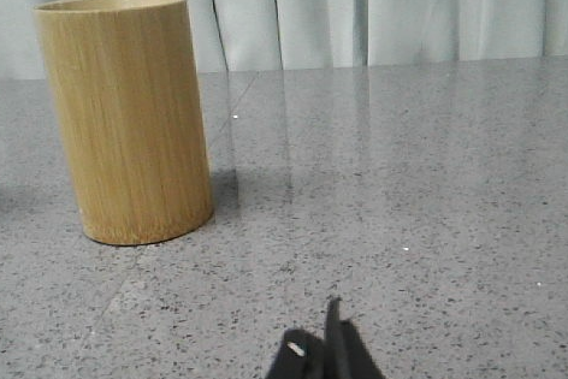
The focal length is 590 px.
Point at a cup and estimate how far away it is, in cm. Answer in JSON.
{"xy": [117, 52], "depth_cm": 29.9}
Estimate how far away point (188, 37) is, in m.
0.33
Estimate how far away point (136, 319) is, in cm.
27.9
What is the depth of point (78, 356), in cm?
25.6
